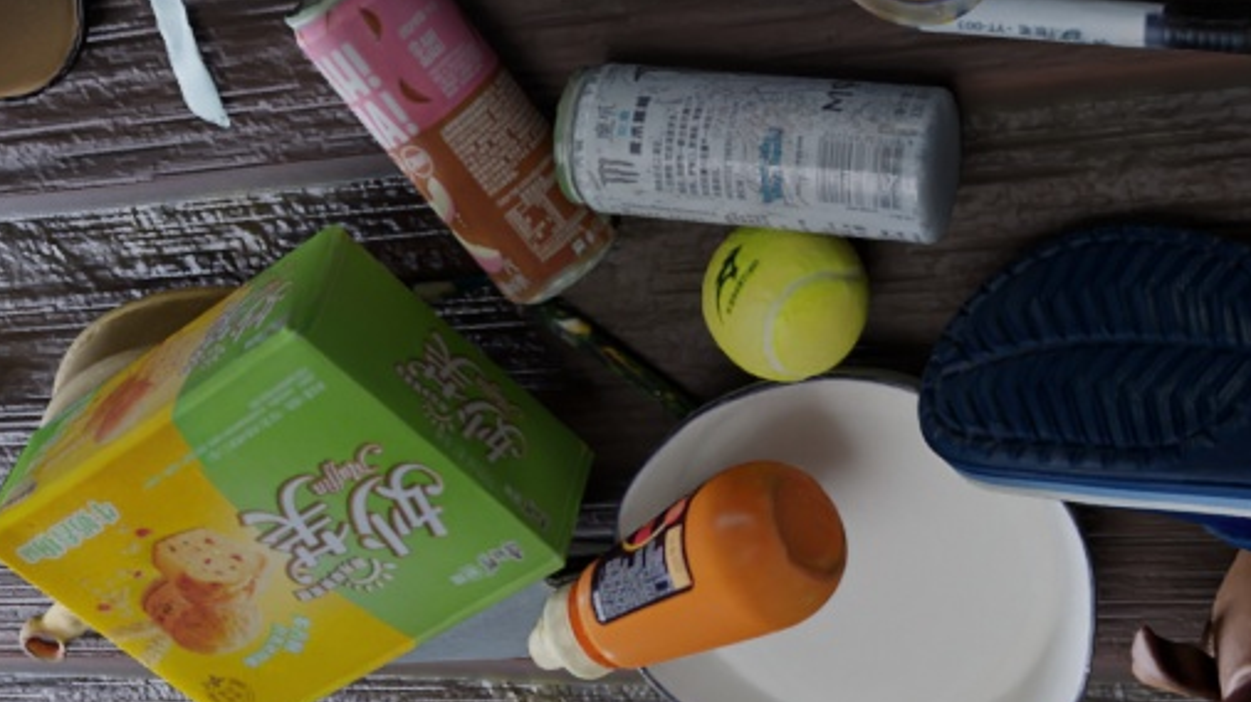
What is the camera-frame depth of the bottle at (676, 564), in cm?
91.3
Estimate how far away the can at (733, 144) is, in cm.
85.4
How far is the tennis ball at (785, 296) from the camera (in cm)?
88.5
